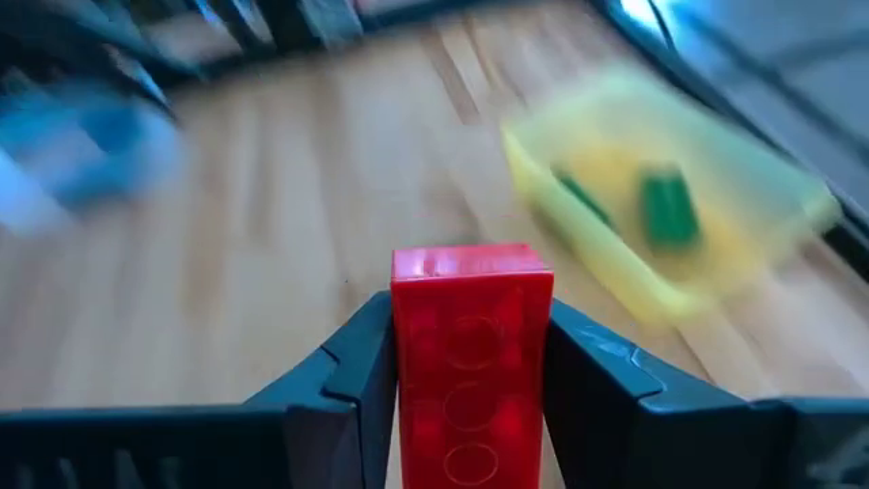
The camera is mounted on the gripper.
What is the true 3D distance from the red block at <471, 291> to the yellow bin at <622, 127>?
35.4 cm.

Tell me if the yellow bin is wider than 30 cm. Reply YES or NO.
NO.

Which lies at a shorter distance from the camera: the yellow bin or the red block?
The red block.

